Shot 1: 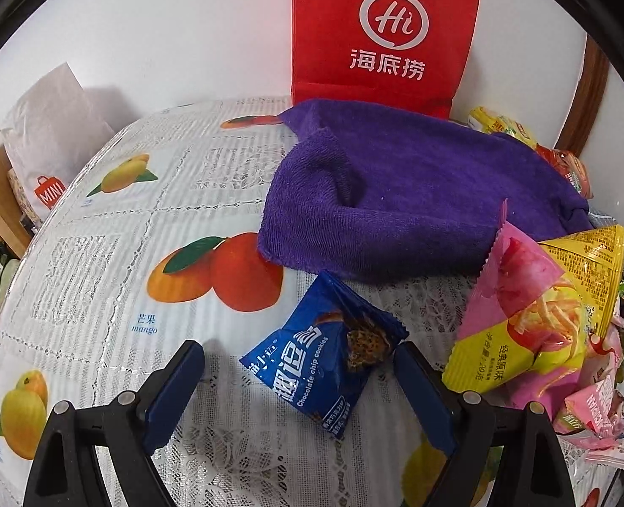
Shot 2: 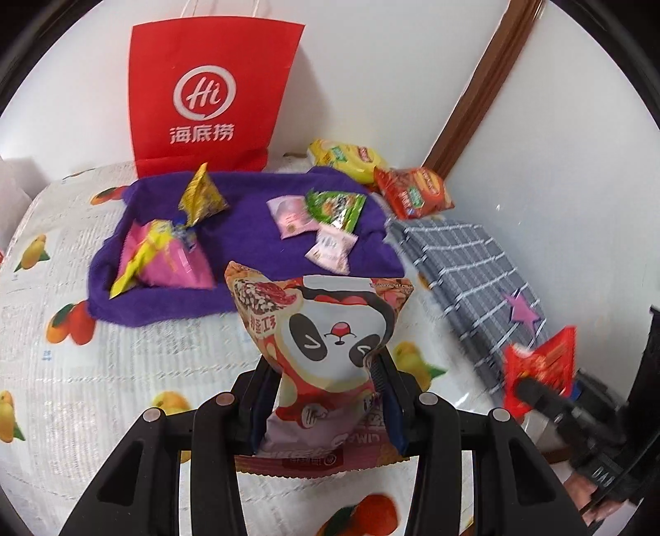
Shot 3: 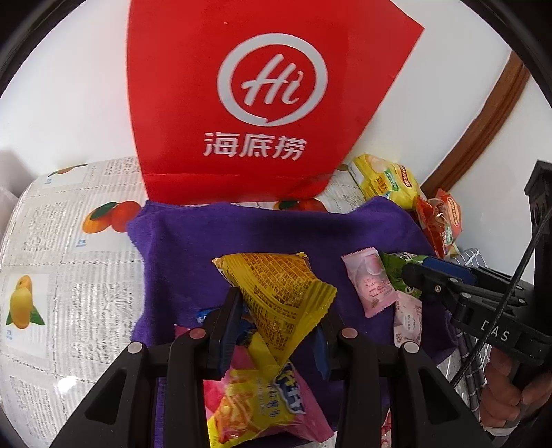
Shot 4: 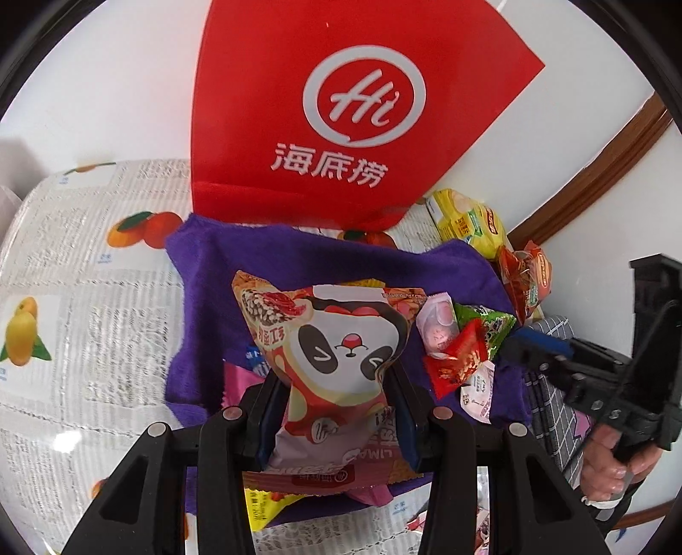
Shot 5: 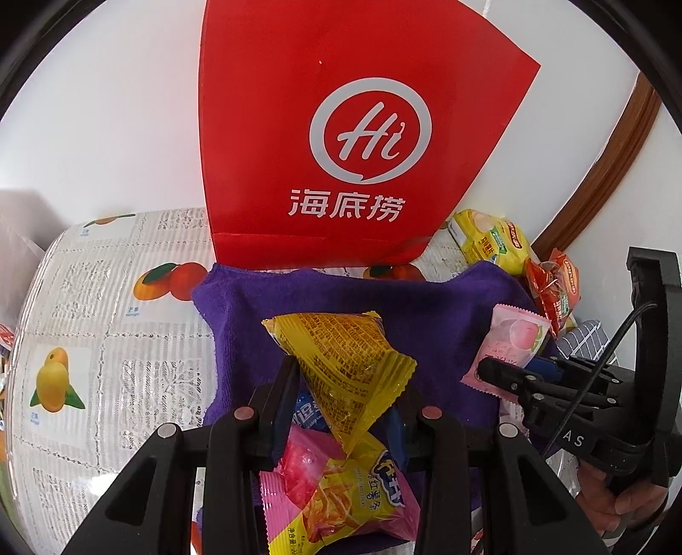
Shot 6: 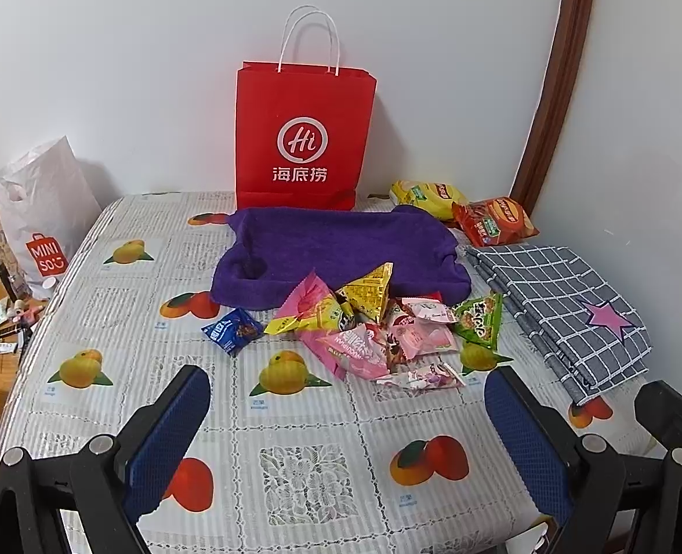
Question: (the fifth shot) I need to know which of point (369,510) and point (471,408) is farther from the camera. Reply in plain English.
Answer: Point (471,408) is deeper.

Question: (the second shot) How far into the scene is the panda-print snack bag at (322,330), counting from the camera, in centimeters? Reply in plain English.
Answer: It's 7.6 cm away.

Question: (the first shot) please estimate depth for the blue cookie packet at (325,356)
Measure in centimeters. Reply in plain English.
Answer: Looks like 9.5 cm.

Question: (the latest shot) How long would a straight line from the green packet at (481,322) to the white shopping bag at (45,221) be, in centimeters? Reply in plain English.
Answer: The distance is about 76.3 cm.

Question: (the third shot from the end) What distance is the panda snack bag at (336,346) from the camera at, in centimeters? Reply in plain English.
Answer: About 7.5 cm from the camera.

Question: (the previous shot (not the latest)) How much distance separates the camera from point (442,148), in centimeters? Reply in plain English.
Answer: The camera is 16.2 cm from point (442,148).

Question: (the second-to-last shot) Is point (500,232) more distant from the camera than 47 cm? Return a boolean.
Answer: false

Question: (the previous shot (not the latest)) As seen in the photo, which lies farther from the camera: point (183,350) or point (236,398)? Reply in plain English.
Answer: Looks like point (183,350).

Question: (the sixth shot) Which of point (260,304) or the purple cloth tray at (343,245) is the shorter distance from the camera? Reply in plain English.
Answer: Point (260,304) is closest.

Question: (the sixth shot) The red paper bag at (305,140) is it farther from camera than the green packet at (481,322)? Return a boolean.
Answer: true

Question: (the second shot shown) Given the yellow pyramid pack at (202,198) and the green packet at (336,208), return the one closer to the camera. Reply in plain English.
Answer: The nearer one is the yellow pyramid pack.

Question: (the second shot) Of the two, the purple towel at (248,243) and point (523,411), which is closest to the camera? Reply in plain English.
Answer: point (523,411)

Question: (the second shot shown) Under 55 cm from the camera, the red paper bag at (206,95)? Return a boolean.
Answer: true

